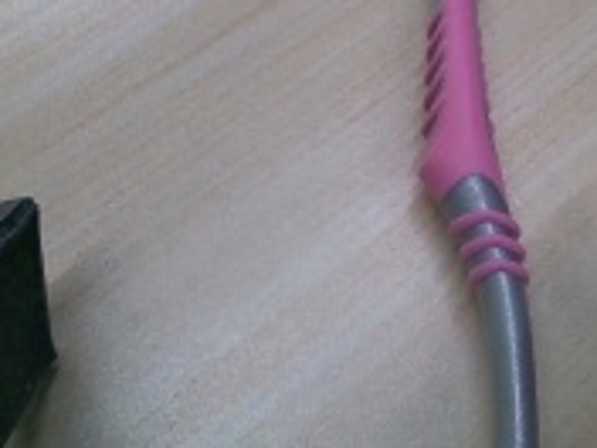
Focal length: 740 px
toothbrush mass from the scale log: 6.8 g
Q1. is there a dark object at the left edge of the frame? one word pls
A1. Yes

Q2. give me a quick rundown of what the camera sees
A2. A pink and grey handle, which looks like a toothbrush, runs down the right side of a light wood-look surface. Part of a black object pokes in at the left edge. The image is a bit blurry and the middle of the surface is clear.

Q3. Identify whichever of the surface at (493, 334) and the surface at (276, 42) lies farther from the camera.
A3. The surface at (276, 42)

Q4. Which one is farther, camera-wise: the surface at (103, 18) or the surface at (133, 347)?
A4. The surface at (103, 18)

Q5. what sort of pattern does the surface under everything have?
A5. It has pale, streaky wood grain running diagonally.

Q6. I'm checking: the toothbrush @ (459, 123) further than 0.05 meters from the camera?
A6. Yep

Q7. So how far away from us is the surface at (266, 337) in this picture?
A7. About 0.104 meters

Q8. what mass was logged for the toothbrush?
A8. 6.8 g

